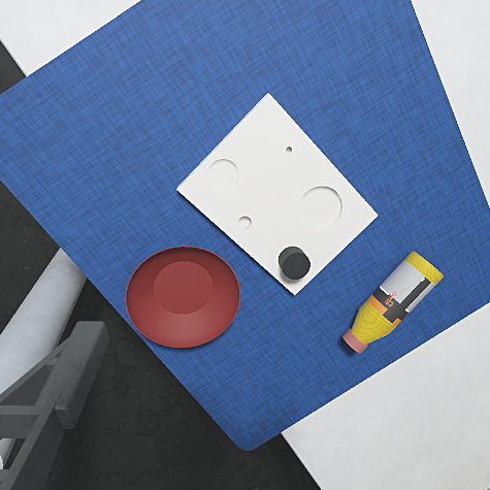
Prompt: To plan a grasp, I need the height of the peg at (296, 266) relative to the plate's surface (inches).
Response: 0.8 inches

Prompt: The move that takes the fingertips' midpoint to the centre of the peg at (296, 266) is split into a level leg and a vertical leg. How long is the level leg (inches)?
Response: 6.4 inches

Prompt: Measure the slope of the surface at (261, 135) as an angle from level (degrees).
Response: 0 degrees

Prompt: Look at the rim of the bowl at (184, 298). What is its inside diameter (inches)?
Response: 4.7 inches

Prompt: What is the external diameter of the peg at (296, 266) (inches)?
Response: 1.3 inches

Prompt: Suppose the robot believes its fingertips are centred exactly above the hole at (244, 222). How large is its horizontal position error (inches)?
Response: 3.7 inches

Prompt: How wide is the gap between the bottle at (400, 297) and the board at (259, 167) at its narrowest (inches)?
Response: 2.6 inches

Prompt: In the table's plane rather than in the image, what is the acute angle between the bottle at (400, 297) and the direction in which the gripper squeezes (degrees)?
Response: 49 degrees

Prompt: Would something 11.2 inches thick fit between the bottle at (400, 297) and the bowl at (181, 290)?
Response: No

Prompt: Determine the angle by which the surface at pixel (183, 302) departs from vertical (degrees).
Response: 90 degrees

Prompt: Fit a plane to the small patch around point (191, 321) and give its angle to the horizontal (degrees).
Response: 36 degrees

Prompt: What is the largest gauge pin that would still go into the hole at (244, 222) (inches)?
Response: 0.6 inches

